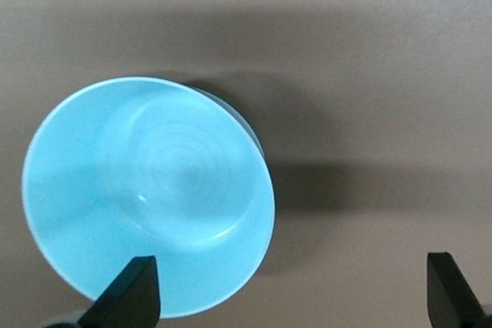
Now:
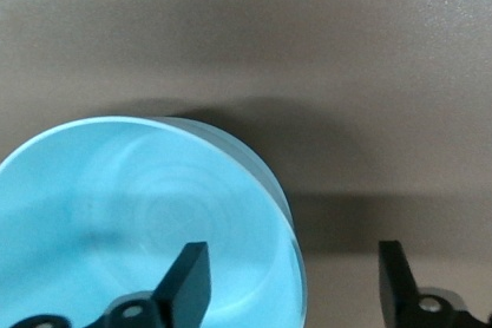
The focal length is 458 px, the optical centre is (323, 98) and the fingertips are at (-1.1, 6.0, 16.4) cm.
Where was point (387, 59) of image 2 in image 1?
[370, 58]
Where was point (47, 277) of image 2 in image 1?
[84, 222]
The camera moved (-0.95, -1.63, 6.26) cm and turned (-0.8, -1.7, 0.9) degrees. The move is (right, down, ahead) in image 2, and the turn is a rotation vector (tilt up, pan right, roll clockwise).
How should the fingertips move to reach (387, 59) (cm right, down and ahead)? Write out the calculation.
Same point in image 1: (370, 58)
Lens distortion: small
Corrected for the turn = (370, 58) rotated by (0.8, 1.7, -0.9) degrees = (383, 51)
Disparity in y = 51 - 59 = -8 px, too small to triangulate
Depth: about 18.2 cm
Right of the camera = (x - centre x) * depth / focal length = (387 - 323) * 18.2 / 458 = 2.5 cm
Down from the camera = (y - centre y) * depth / focal length = (59 - 98) * 18.2 / 458 = -1.5 cm
From the fingertips = (right, down, depth) - fingertips = (2.5, -1.5, 18.2) - (-1.1, 6.0, 16.4) = (3.6, -7.5, 1.8) cm
Between the fingers? no
